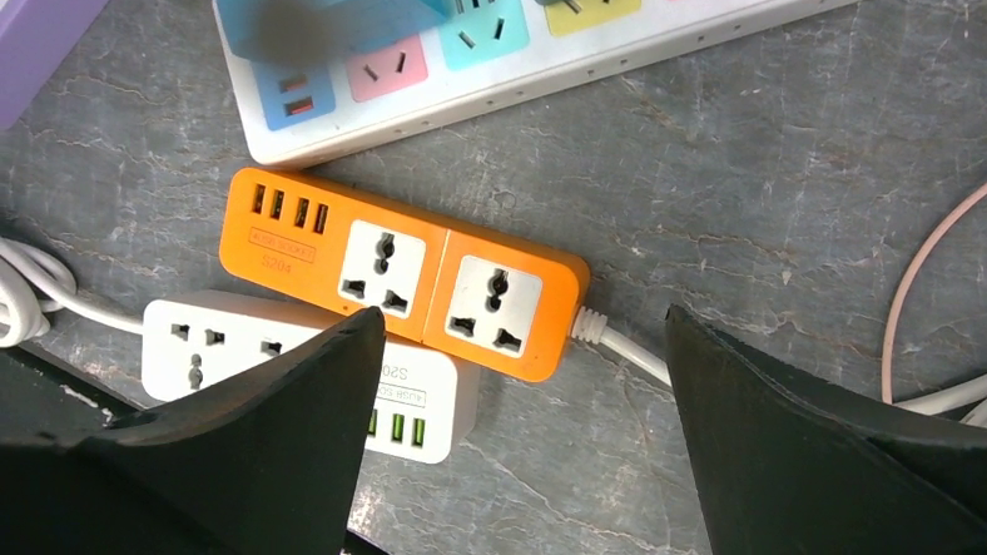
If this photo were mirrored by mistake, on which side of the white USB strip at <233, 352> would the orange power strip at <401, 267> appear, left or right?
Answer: Left
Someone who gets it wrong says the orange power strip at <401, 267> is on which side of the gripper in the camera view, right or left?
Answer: Right
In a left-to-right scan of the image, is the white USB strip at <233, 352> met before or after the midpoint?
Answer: Before
